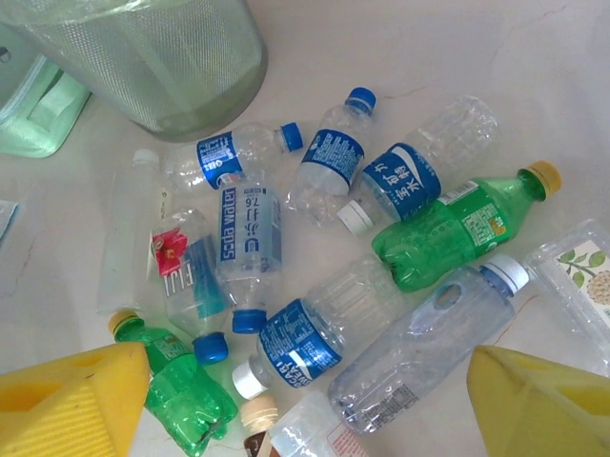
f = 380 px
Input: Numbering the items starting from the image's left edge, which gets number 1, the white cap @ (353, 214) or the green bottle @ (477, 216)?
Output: the white cap
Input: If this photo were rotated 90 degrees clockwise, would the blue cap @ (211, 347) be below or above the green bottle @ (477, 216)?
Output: above
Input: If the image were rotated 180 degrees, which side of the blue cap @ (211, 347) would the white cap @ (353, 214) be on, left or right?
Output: left
